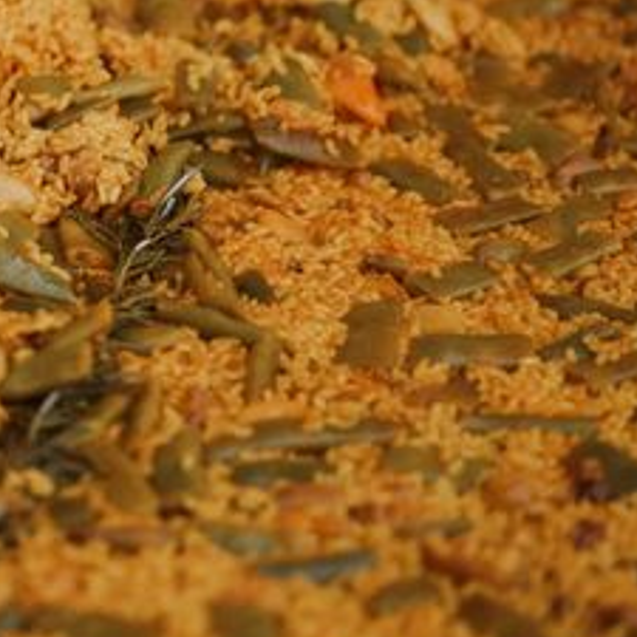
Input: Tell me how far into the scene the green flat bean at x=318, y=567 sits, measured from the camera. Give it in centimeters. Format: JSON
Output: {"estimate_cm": 118.5}
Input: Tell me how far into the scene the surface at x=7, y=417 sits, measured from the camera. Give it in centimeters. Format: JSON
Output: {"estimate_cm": 125.7}
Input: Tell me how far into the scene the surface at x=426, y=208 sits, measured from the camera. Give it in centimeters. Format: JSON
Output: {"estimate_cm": 140.7}
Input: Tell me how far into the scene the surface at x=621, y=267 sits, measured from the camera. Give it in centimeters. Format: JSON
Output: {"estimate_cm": 137.0}
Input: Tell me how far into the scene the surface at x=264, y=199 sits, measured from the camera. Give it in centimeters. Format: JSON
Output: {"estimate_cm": 140.4}
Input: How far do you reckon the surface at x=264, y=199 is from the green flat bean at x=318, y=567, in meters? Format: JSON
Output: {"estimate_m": 0.258}
